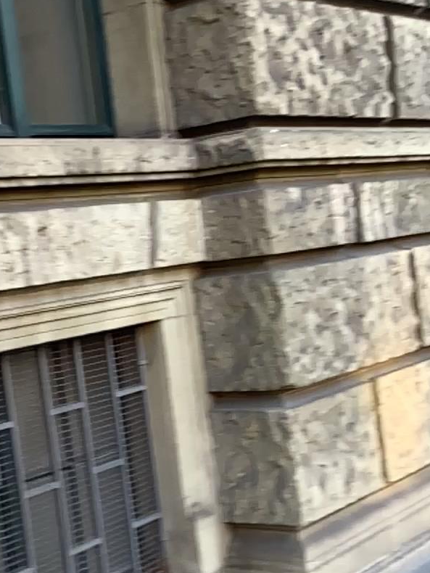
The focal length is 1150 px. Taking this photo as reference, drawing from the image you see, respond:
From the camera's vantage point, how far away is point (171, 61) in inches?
170

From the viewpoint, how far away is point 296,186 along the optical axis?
14.8 feet

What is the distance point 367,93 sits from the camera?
16.0ft

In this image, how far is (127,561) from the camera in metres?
4.24

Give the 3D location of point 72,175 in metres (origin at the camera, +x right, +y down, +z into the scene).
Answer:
(-0.47, -0.36, 3.78)

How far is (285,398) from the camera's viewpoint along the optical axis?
14.4 ft

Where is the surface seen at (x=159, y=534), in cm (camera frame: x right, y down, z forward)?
(-21, 94, 434)

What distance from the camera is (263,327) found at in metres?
4.33

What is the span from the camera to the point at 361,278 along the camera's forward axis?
473cm

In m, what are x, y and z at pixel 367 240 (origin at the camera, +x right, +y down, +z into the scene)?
(0.62, -0.19, 4.77)

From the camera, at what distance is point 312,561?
4.40m

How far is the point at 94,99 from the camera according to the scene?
449 centimetres
